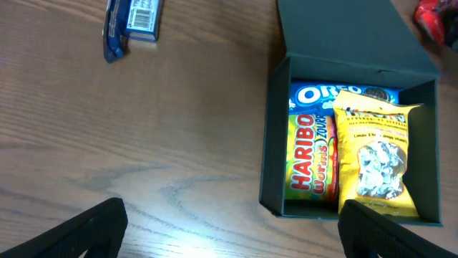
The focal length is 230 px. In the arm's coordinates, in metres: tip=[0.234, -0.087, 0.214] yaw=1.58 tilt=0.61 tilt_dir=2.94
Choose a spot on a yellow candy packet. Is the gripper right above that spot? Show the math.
Yellow candy packet: at (371, 119)
Going straight down, the gripper lands at: (205, 176)
Error right in the picture ≈ 0.208 m
Error up in the picture ≈ 0.076 m
Picture right, in the arm's axes = (cos(yaw), sin(yaw)) = (cos(1.58), sin(1.58)) = (-0.009, 1.000)
Picture up, in the arm's axes = (-sin(yaw), cos(yaw)) = (-1.000, -0.009)
Move = error right · picture right + error up · picture up = 0.208 · (-0.009, 1.000) + 0.076 · (-1.000, -0.009) = (-0.078, 0.207) m
Target = tip + move = (0.234, -0.087) + (-0.078, 0.207) = (0.156, 0.120) m
Distance to move = √((-0.078)² + 0.207²) = 0.221 m
Lined up (within 0.02 m)? 0.221 ≥ 0.02, so no
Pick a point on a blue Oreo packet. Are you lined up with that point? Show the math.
Blue Oreo packet: at (312, 94)
Going straight down, the gripper lands at: (205, 176)
Error right in the picture ≈ 0.133 m
Error up in the picture ≈ 0.108 m
Picture right, in the arm's axes = (cos(yaw), sin(yaw)) = (cos(1.58), sin(1.58)) = (-0.009, 1.000)
Picture up, in the arm's axes = (-sin(yaw), cos(yaw)) = (-1.000, -0.009)
Move = error right · picture right + error up · picture up = 0.133 · (-0.009, 1.000) + 0.108 · (-1.000, -0.009) = (-0.109, 0.132) m
Target = tip + move = (0.234, -0.087) + (-0.109, 0.132) = (0.125, 0.045) m
Distance to move = √((-0.109)² + 0.132²) = 0.171 m
Lined up (within 0.02 m)? 0.171 ≥ 0.02, so no
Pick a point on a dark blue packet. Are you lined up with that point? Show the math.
Dark blue packet: at (113, 32)
Going straight down, the gripper lands at: (205, 176)
Error right in the picture ≈ -0.124 m
Error up in the picture ≈ 0.182 m
Picture right, in the arm's axes = (cos(yaw), sin(yaw)) = (cos(1.58), sin(1.58)) = (-0.009, 1.000)
Picture up, in the arm's axes = (-sin(yaw), cos(yaw)) = (-1.000, -0.009)
Move = error right · picture right + error up · picture up = -0.124 · (-0.009, 1.000) + 0.182 · (-1.000, -0.009) = (-0.181, -0.126) m
Target = tip + move = (0.234, -0.087) + (-0.181, -0.126) = (0.053, -0.213) m
Distance to move = √((-0.181)² + (-0.126)²) = 0.221 m
Lined up (within 0.02 m)? 0.221 ≥ 0.02, so no
